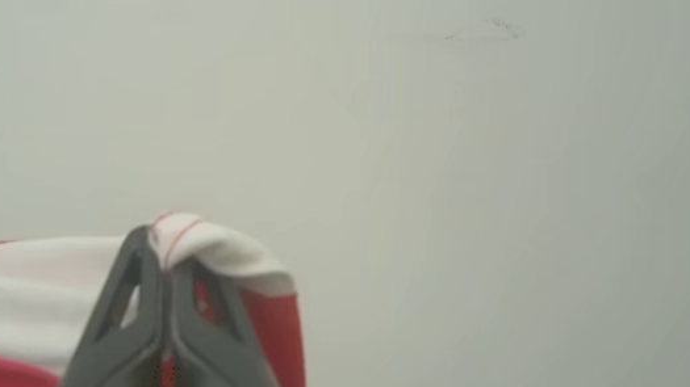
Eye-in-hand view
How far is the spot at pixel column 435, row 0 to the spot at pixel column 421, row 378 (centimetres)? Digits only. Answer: 28.1
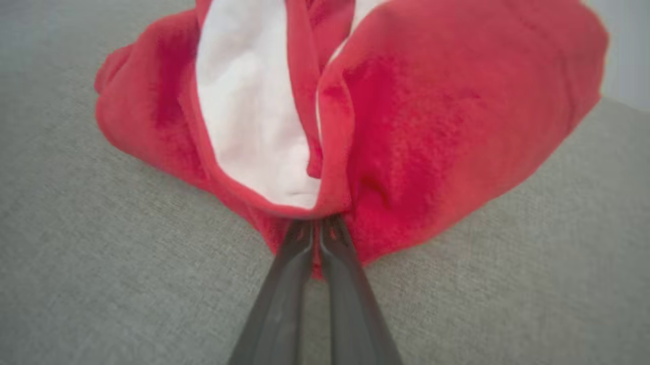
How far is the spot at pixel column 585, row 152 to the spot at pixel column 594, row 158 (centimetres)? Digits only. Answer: 0.5
